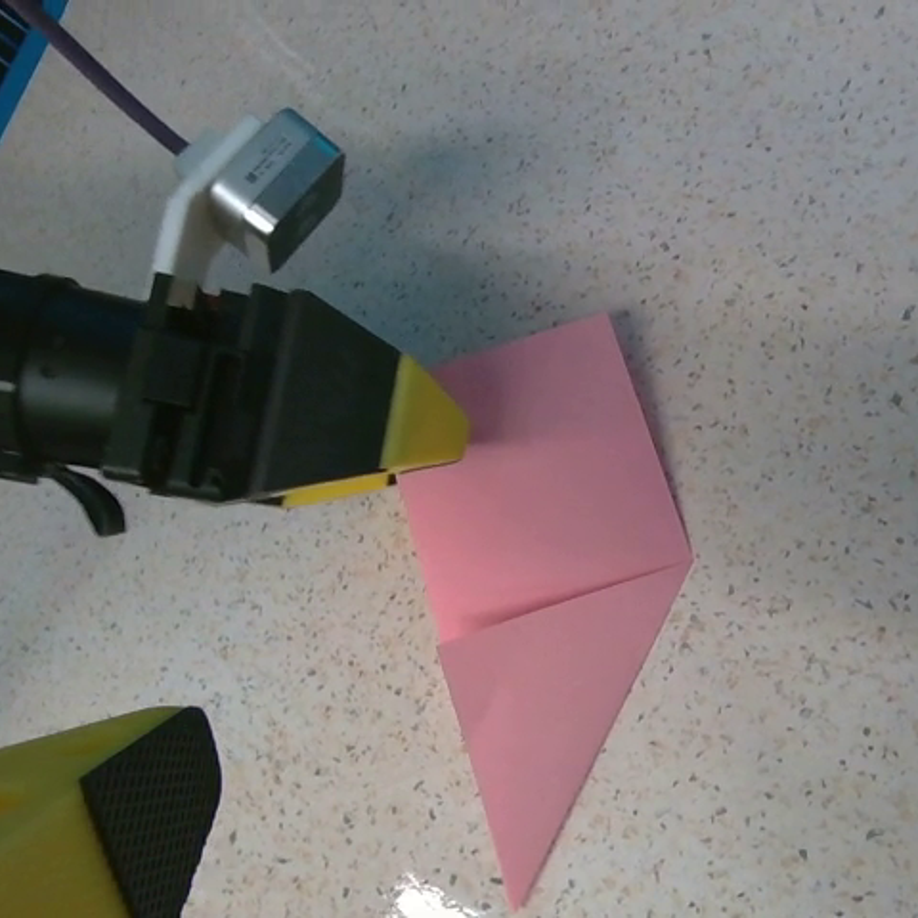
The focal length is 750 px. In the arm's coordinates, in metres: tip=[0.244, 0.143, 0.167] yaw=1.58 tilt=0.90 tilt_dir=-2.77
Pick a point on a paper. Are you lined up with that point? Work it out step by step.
Paper: pixel (551, 544)
Spot straight below the gripper: (789, 745)
Offset right in the picture ≈ -0.078 m
Offset up in the picture ≈ 0.072 m
Picture right, in the arm's axes = (cos(yaw), sin(yaw)) = (cos(1.58), sin(1.58)) = (-0.009, 1.000)
Picture up, in the arm's axes = (-sin(yaw), cos(yaw)) = (-1.000, -0.009)
Move = offset right × picture right + offset up × picture up = -0.078 × (-0.009, 1.000) + 0.072 × (-1.000, -0.009) = (-0.071, -0.079) m
Target = tip + move = (0.244, 0.143) + (-0.071, -0.079) = (0.173, 0.064) m
Length of the move = √((-0.071)² + (-0.079)²) = 0.106 m
Lined up (within 0.02 m)? 0.106 ≥ 0.02, so no
